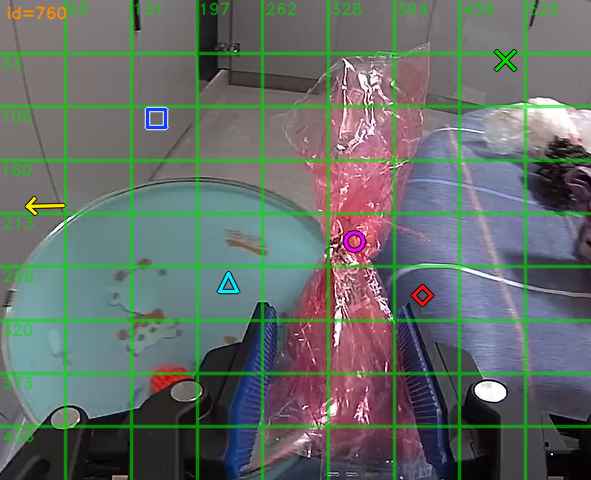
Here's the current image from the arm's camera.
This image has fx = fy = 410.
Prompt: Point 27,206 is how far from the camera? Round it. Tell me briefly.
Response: It's about 62 centimeters away.

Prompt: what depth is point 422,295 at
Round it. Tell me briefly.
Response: Approximately 20 centimeters.

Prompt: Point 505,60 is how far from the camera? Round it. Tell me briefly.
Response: The camera is 147 centimeters from point 505,60.

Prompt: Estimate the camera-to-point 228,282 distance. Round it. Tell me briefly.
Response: About 35 centimeters from the camera.

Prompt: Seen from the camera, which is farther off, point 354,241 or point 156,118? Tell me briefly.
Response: Point 156,118 is more distant.

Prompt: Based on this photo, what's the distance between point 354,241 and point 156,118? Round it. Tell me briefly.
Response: I get 112 centimeters.

